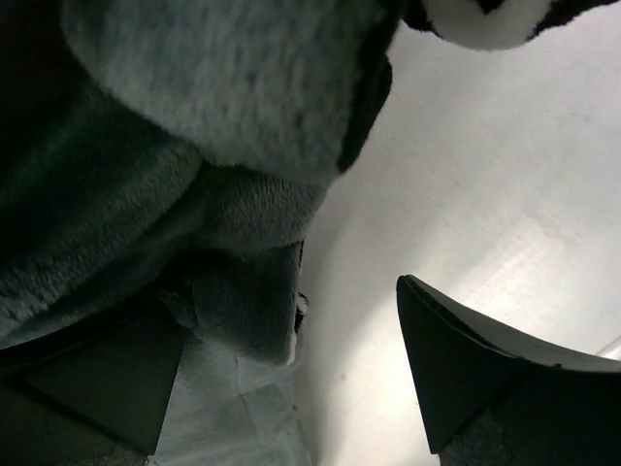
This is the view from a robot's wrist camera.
For the surface at (473, 351) versus the surface at (316, 310), the deeper object is the surface at (316, 310).
The z-distance from the camera to the surface at (511, 392) is 68 millimeters.
Measured from the camera, the surface at (513, 365) is 67 millimeters away.
The distance between the camera and the surface at (121, 311) comes out to 103 millimeters.
The segment joining the surface at (511, 392) and the surface at (316, 310) has a length of 346 millimeters.
Comparing the surface at (597, 200) and the surface at (117, 434), the more distant object is the surface at (597, 200).
In the real scene, the surface at (597, 200) and the surface at (117, 434) are separated by 381 millimeters, point to point.
The distance separating the surface at (513, 365) and the surface at (473, 351) is roughly 16 millimeters.
